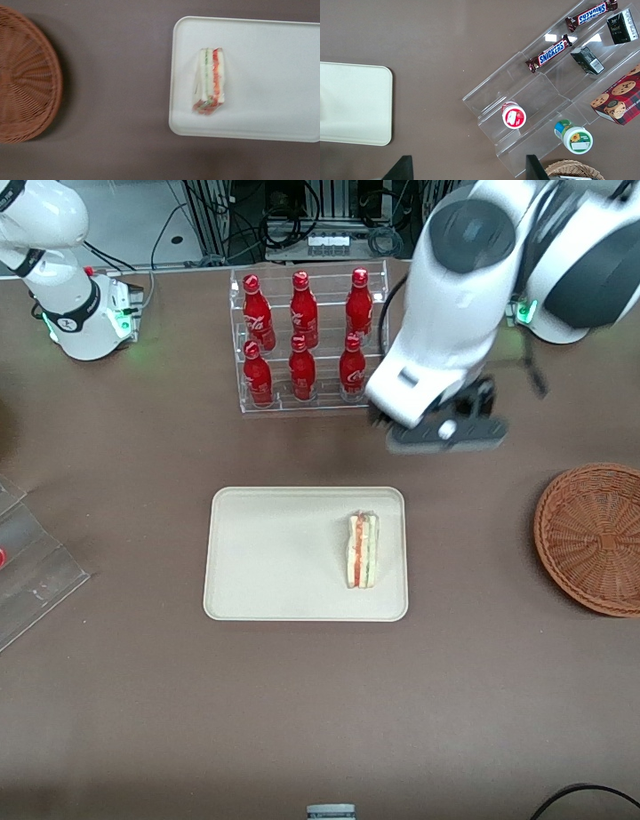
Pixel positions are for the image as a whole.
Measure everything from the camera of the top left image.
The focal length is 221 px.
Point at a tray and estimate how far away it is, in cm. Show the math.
Pixel: (274, 75)
Endpoints: (255, 138), (261, 20)
Size in the image = √((261 − 255)² + (138 − 20)²) = 118 px
Actual size ≈ 26.9 cm
Depth = focal length × actual size ÷ size in the image = 221 × 26.9 ÷ 118 = 50.4 cm
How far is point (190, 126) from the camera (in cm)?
53.1
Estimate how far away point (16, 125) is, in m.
0.52
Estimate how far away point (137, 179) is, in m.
0.57
